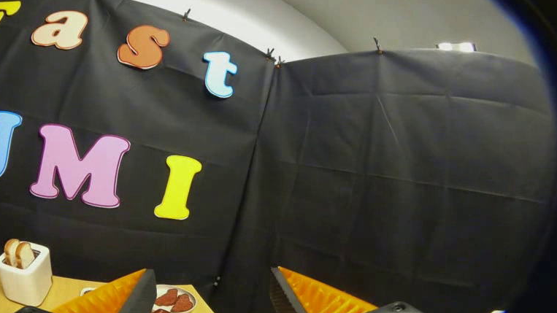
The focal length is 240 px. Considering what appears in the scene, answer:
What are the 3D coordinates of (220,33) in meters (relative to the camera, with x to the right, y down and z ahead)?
(-0.259, -0.743, 1.059)

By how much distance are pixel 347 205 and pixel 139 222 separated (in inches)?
31.99

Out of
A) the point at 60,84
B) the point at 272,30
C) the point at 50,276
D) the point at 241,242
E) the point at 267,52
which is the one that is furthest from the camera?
the point at 272,30

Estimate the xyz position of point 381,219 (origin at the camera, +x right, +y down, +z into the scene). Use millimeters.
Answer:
(392, 245, 776)

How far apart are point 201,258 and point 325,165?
738 millimetres

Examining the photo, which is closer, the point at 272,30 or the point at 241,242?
the point at 241,242

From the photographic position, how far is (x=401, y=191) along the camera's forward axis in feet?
2.534

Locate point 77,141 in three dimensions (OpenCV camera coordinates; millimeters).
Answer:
(-692, -71, 597)

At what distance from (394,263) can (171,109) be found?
1.095 m

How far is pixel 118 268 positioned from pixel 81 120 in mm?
689

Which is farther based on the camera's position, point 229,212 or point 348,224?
point 229,212

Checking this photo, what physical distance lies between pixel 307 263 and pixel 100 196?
85.7 cm

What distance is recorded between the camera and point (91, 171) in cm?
63.3

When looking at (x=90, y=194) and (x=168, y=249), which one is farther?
(x=168, y=249)

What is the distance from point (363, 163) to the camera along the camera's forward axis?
0.887 meters

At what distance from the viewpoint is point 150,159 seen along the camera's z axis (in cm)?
80.1

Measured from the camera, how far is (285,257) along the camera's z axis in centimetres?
90.0

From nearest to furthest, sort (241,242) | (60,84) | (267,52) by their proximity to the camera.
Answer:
(60,84), (241,242), (267,52)

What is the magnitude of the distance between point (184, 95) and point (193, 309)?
952mm

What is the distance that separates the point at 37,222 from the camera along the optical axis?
1.503 ft

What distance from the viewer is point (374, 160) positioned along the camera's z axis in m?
0.869

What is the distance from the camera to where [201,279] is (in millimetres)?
953

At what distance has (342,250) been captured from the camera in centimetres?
80.1
